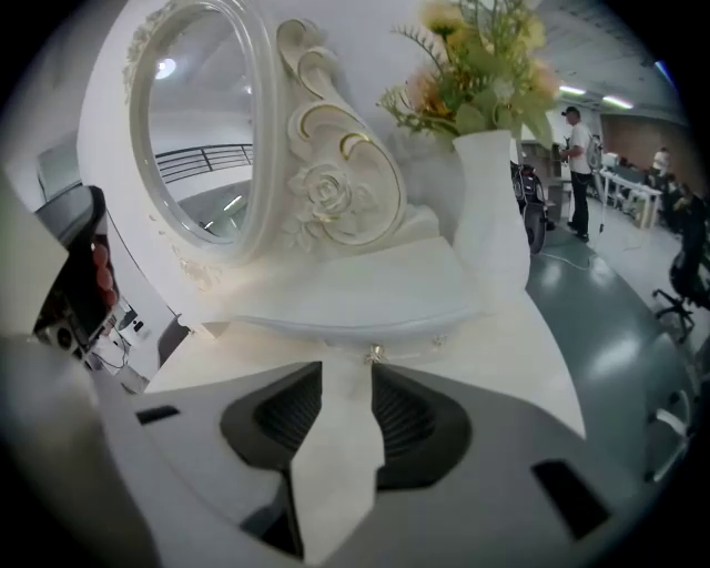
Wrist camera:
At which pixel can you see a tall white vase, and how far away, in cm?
(488, 211), 14.4cm
